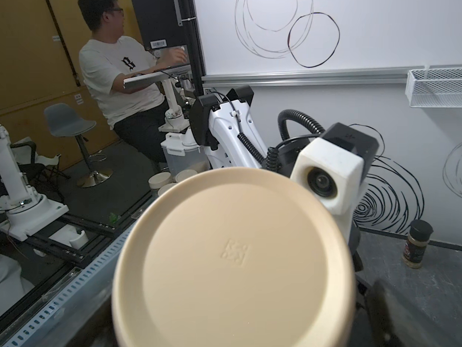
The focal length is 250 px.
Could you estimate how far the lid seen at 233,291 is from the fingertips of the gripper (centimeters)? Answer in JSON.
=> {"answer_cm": 2.7}
